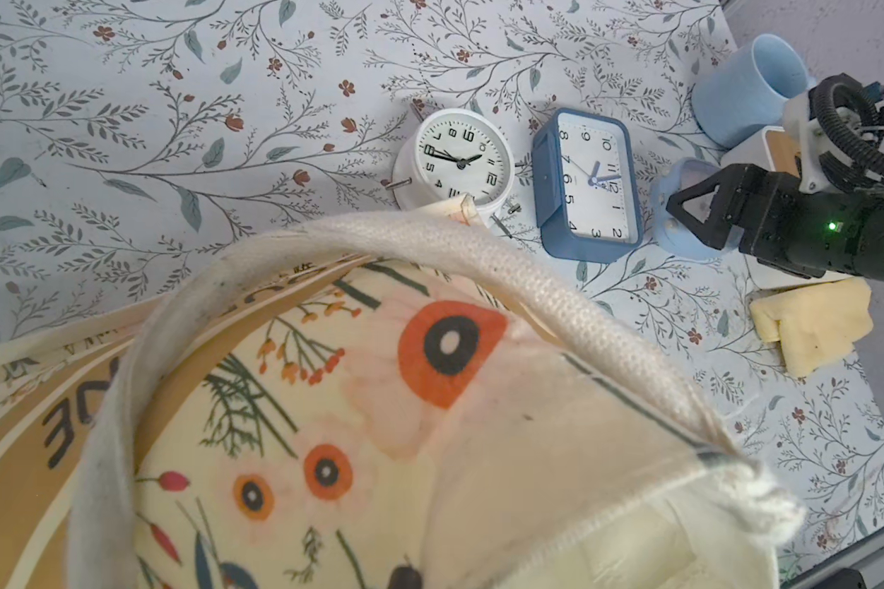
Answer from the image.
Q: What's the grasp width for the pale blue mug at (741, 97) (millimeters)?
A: I'd say 92 mm.
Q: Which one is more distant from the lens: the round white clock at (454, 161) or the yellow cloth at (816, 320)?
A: I think the yellow cloth.
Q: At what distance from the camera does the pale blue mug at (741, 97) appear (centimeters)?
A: Looks like 56.0 cm.
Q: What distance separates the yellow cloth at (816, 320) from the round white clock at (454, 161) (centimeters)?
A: Roughly 48.2 cm.
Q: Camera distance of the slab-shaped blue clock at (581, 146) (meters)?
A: Looks like 0.496 m.
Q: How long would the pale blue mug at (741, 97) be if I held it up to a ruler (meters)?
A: Around 0.146 m long.
